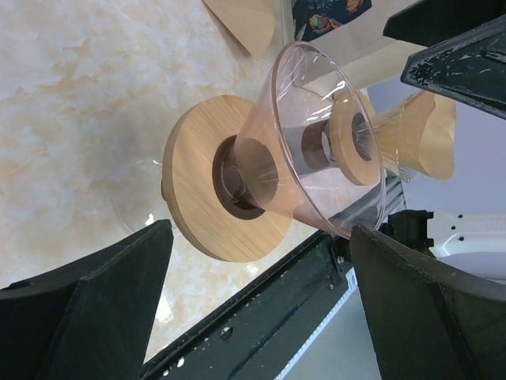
(1) Please tell me the depth of the round wooden collar at (227, 237) as seen from the camera. Give it in inches.
Solution: about 8.0 inches
